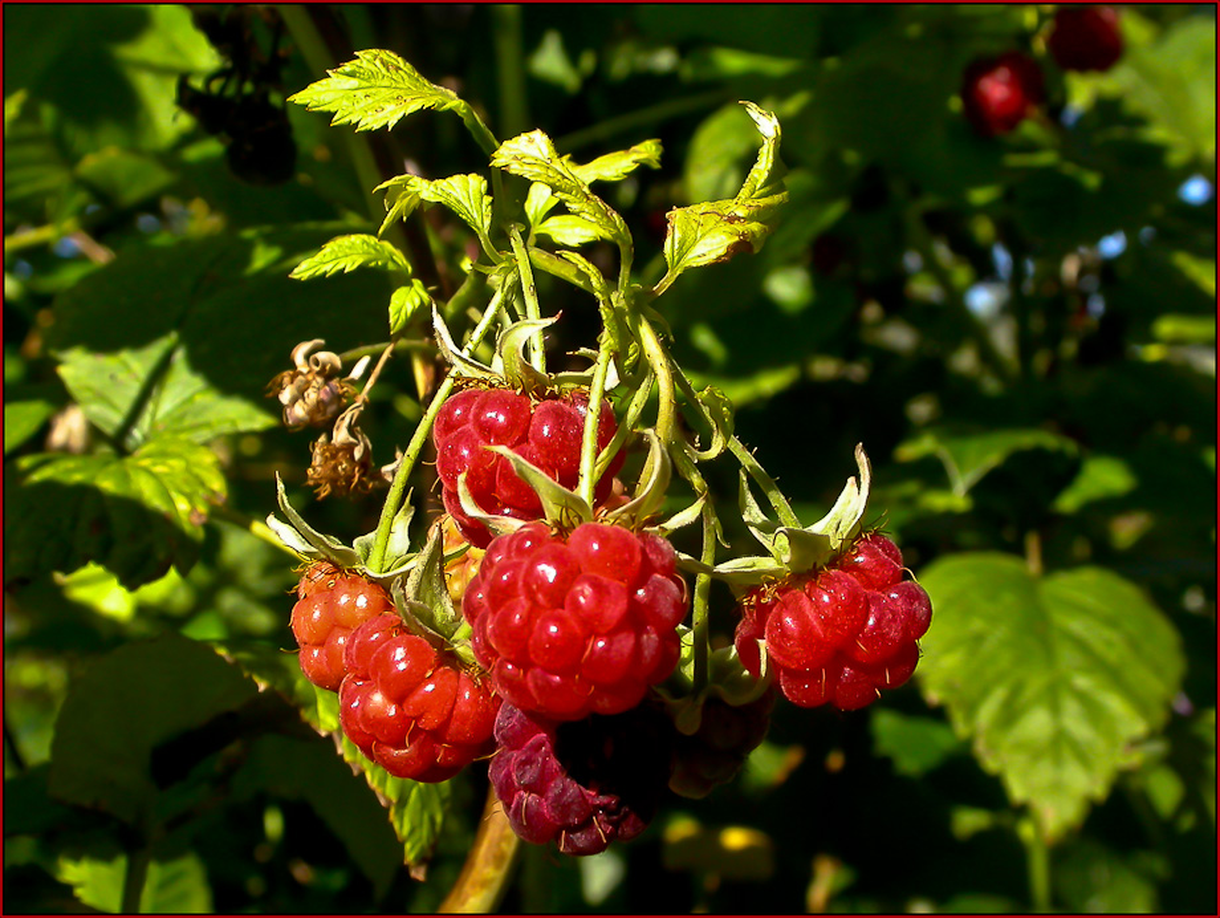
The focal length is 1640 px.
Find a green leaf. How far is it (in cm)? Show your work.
Location: (1046, 675)
Opposite edges: (951, 556), (1121, 766)
Apparent span = √((1121 - 951)² + (766 - 556)²) = 270 px
Physical span ≈ 4.0 cm
Distance from the camera = focal length · physical span / apparent span = 1640 · 4.0 / 270 = 24.3 cm
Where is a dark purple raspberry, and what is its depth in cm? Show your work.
Location: (581, 776)
Opposite edges: (492, 784), (671, 766)
Apparent span = √((671 - 492)² + (784 - 766)²) = 180 px
Physical span ≈ 1.5 cm
Distance from the camera = focal length · physical span / apparent span = 1640 · 1.5 / 180 = 13.7 cm
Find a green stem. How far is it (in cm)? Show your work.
Location: (423, 439)
Opposite edges: (367, 564), (497, 291)
Apparent span = √((497 - 367)² + (564 - 291)²) = 302 px
Physical span ≈ 2.5 cm
Distance from the camera = focal length · physical span / apparent span = 1640 · 2.5 / 302 = 13.6 cm
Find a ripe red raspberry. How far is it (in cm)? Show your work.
Location: (576, 618)
Opposite edges: (472, 629), (684, 608)
Apparent span = √((684 - 472)² + (629 - 608)²) = 213 px
Physical span ≈ 1.7 cm
Distance from the camera = focal length · physical span / apparent span = 1640 · 1.7 / 213 = 13.1 cm
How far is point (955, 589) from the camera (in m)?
0.249
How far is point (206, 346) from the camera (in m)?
0.210
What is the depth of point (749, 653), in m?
0.143
